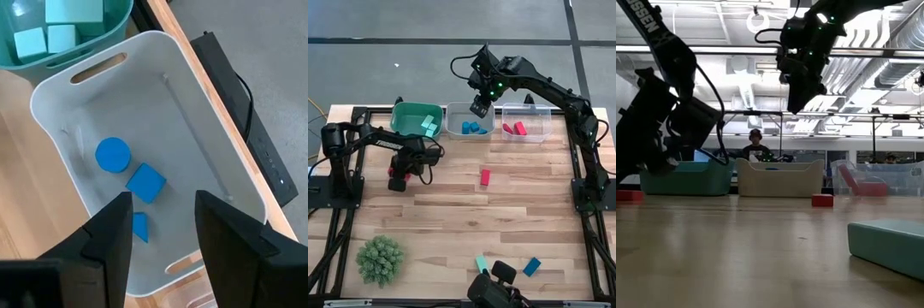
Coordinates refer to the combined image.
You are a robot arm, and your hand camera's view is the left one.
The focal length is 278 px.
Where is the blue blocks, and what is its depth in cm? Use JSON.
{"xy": [137, 176], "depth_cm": 27.6}
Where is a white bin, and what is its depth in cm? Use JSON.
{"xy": [54, 94], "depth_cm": 25.7}
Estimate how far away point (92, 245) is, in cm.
6.4
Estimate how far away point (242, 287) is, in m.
0.068
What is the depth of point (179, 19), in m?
1.214
